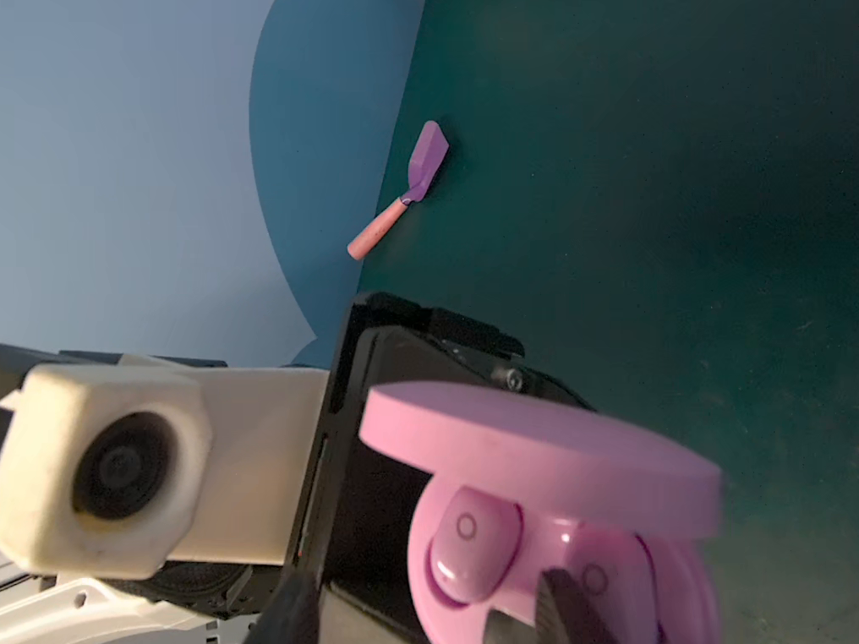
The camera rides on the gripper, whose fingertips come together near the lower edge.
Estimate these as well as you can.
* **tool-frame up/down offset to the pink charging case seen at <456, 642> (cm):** down: 1.2
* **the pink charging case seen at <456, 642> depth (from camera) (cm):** 10.0
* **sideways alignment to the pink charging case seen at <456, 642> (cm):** right: 0.7
